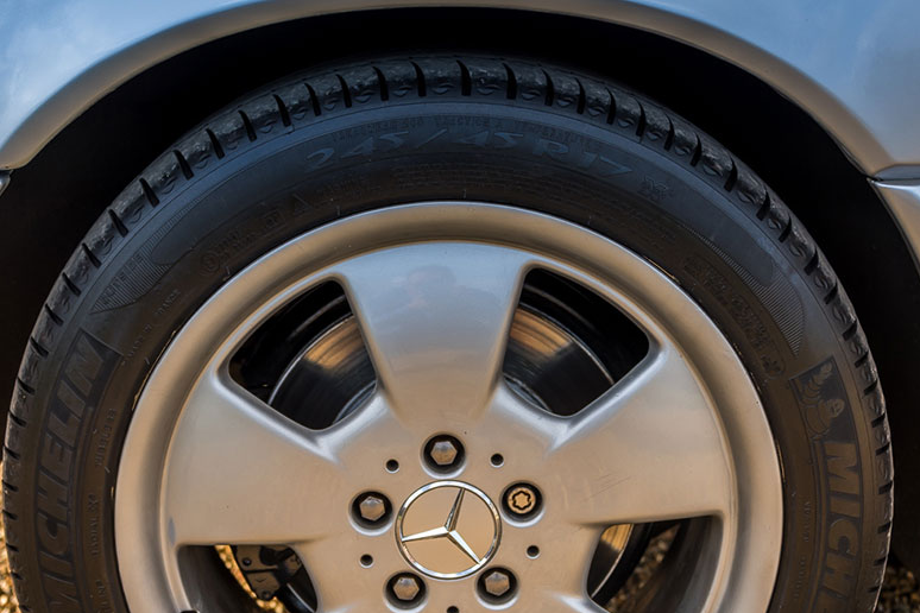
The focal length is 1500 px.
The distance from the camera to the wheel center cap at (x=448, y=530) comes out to 107.6 cm.
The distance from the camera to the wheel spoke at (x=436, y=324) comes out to 105.0 cm.
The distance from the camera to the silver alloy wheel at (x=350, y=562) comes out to 108.7 cm.
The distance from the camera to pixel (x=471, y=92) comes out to 102.4 cm.
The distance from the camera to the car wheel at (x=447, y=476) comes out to 106.8 cm.
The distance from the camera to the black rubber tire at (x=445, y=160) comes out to 101.3 cm.
